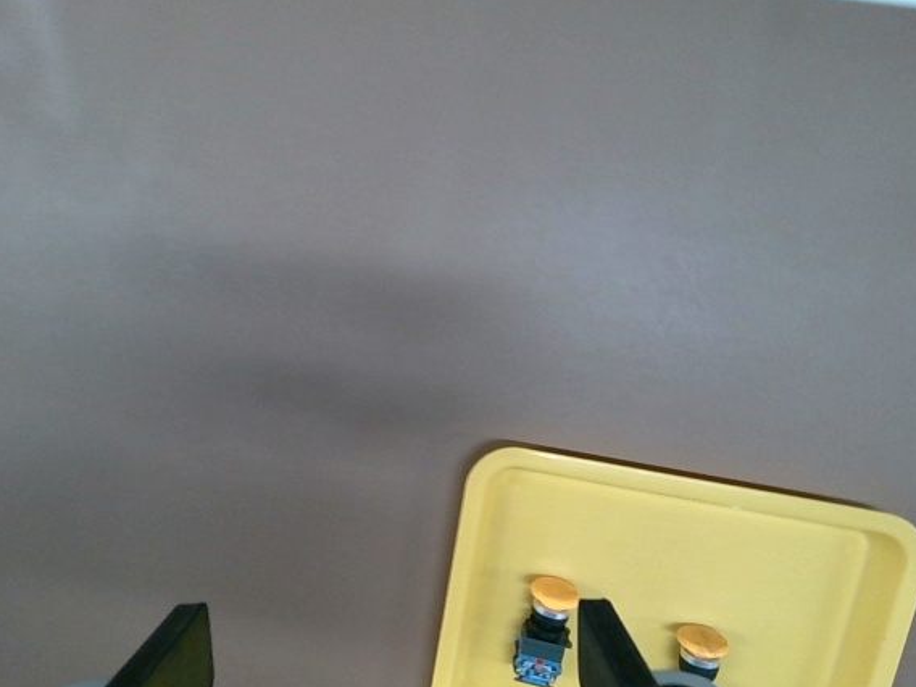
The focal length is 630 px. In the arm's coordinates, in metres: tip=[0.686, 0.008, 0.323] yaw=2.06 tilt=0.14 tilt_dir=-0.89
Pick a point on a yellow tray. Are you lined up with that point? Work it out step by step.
Yellow tray: at (810, 584)
Spot straight below the gripper: (474, 402)
Offset right in the image ≈ 0.258 m
Offset up in the image ≈ -0.142 m
Image right, in the arm's axes = (cos(yaw), sin(yaw)) = (cos(2.06), sin(2.06)) = (-0.470, 0.883)
Image up, in the arm's axes = (-sin(yaw), cos(yaw)) = (-0.883, -0.470)
Move = offset right · image right + offset up · image up = 0.258 · (-0.470, 0.883) + (-0.142) · (-0.883, -0.470) = (0.004, 0.295) m
Goal = tip + move = (0.686, 0.008) + (0.004, 0.295) = (0.690, 0.303) m
Length of the move = √(0.004² + 0.295²) = 0.295 m
Lined up (within 0.02 m)? 0.295 ≥ 0.02, so no
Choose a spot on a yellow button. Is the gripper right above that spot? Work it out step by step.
Yellow button: at (552, 591)
Spot straight below the gripper: (474, 402)
Offset right in the image ≈ 0.060 m
Offset up in the image ≈ -0.144 m
Image right, in the arm's axes = (cos(yaw), sin(yaw)) = (cos(2.06), sin(2.06)) = (-0.470, 0.883)
Image up, in the arm's axes = (-sin(yaw), cos(yaw)) = (-0.883, -0.470)
Move = offset right · image right + offset up · image up = 0.060 · (-0.470, 0.883) + (-0.144) · (-0.883, -0.470) = (0.099, 0.121) m
Goal = tip + move = (0.686, 0.008) + (0.099, 0.121) = (0.785, 0.129) m
Length of the move = √(0.099² + 0.121²) = 0.156 m
Lined up (within 0.02 m)? 0.156 ≥ 0.02, so no
